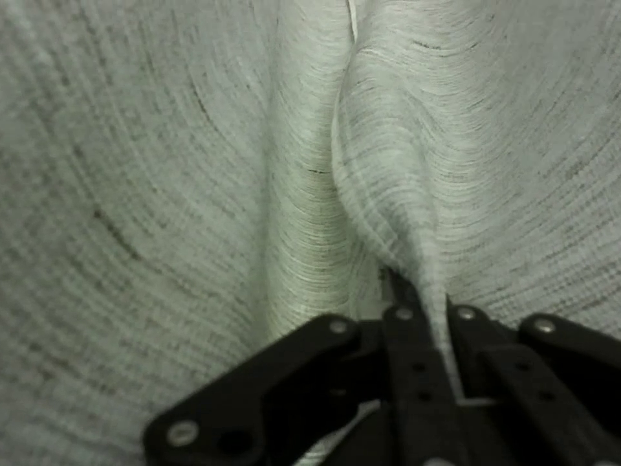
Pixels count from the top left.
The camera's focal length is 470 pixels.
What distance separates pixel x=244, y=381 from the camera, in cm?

10.0 cm

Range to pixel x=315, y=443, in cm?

11.4 cm

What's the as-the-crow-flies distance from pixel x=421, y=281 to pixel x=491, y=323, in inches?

1.0 in

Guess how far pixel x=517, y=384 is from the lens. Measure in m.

0.091 m

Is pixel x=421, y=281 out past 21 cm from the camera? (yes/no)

No

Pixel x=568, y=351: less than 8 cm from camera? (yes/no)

No

